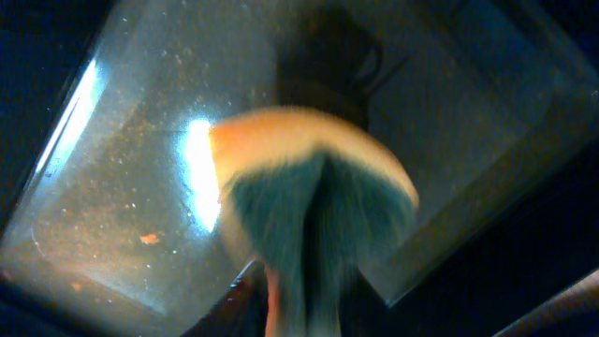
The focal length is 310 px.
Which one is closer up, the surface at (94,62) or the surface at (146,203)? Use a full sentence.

Of the surface at (94,62) and the surface at (146,203), the lower depth value goes to the surface at (94,62).

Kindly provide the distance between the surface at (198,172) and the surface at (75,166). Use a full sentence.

The segment joining the surface at (198,172) and the surface at (75,166) has a length of 5.4 centimetres.

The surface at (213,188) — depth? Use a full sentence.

From the lens, the surface at (213,188) is about 13.4 centimetres away.

